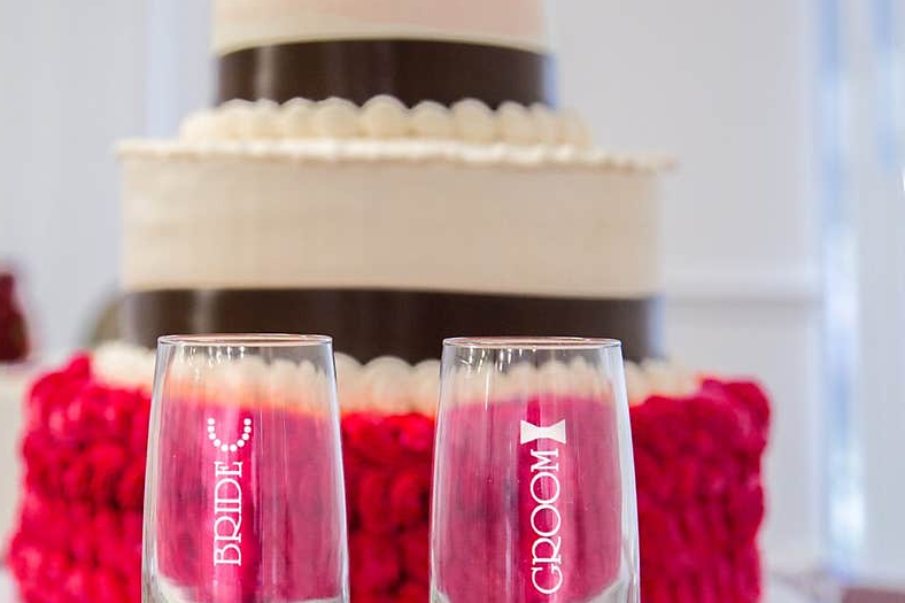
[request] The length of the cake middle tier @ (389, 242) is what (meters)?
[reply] 0.23 m
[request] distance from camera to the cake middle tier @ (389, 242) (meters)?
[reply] 1.20 m
